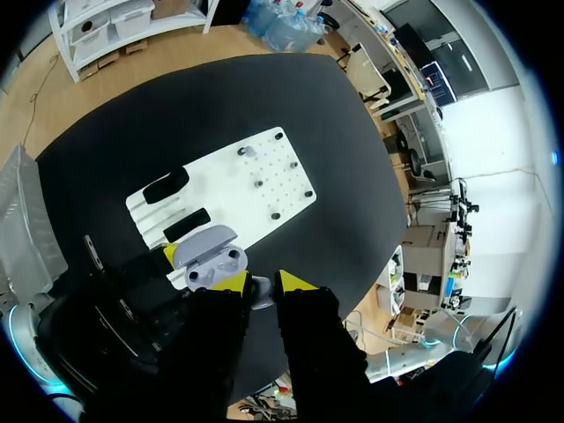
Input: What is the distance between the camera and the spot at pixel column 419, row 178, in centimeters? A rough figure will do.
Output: 144 centimeters.
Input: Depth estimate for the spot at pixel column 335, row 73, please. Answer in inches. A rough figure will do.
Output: 18 inches.
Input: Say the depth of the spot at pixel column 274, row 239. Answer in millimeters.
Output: 317 millimeters.
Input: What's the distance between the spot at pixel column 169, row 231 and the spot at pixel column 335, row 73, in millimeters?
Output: 604 millimeters.
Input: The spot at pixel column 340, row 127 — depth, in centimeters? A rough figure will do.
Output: 42 centimeters.
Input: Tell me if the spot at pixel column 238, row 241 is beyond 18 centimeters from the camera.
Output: Yep.
